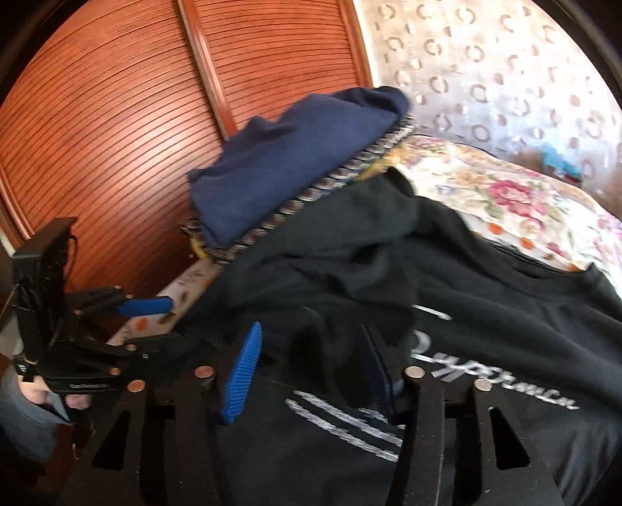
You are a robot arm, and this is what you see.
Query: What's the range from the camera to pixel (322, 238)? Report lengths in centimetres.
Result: ~20.7 cm
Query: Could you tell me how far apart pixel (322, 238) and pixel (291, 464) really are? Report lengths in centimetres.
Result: ~17.8 cm
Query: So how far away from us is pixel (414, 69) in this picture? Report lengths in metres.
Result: ~1.207 m
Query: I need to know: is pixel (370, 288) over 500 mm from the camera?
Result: no
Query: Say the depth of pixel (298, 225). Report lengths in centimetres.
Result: ~20.6 cm
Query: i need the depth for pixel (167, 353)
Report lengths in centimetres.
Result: ~18.6 cm
